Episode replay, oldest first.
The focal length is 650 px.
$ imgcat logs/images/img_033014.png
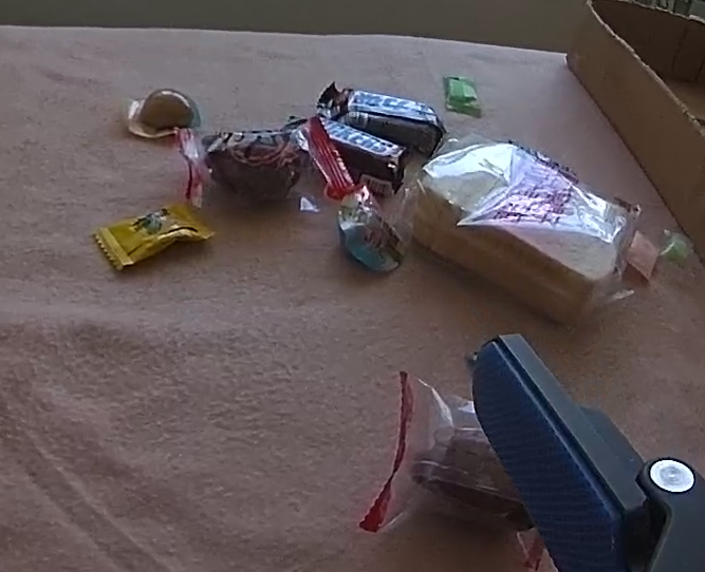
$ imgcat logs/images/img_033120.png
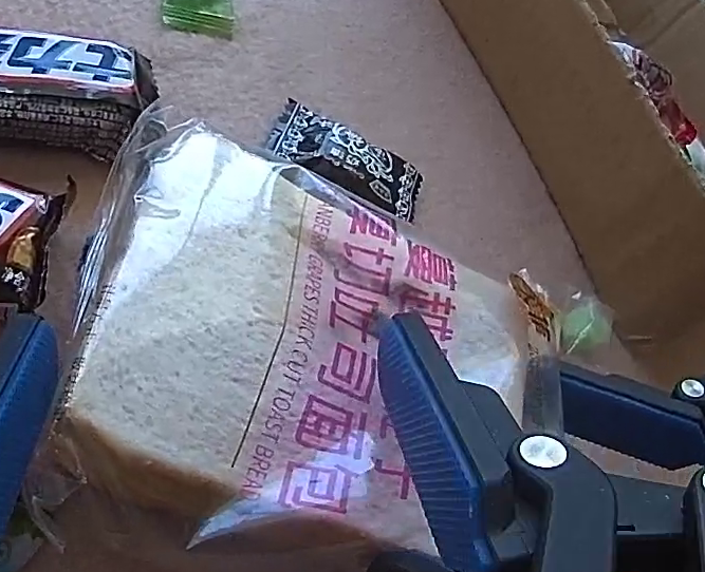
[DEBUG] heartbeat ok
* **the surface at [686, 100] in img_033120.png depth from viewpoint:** 34.1 centimeters
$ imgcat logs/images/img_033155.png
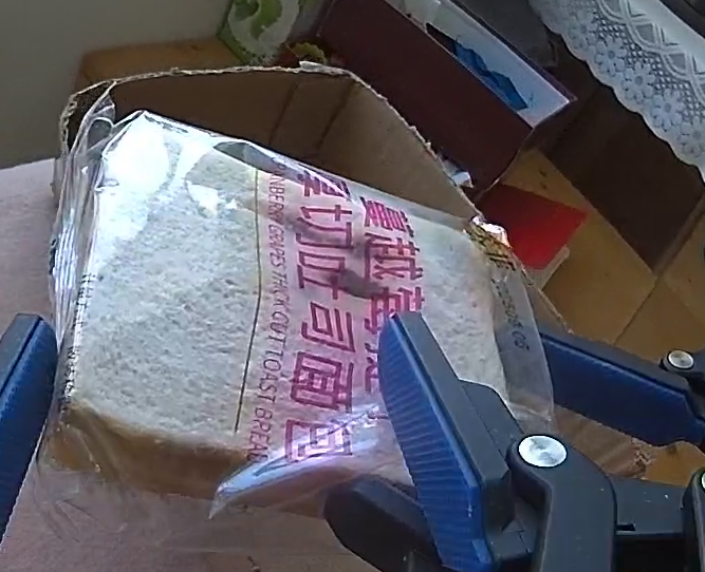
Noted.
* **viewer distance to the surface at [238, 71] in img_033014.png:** 39.5 centimeters
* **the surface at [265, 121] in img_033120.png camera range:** 19.3 centimeters
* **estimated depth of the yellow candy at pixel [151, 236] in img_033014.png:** 27.5 centimeters
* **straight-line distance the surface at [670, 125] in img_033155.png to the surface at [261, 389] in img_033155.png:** 101.6 centimeters
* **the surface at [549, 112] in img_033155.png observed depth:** 76.8 centimeters
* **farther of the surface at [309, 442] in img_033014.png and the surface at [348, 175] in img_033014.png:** the surface at [348, 175] in img_033014.png
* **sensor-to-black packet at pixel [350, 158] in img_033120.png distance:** 19.2 centimeters
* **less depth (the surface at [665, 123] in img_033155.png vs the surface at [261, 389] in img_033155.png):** the surface at [261, 389] in img_033155.png
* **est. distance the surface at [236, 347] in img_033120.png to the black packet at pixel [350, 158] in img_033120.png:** 9.0 centimeters
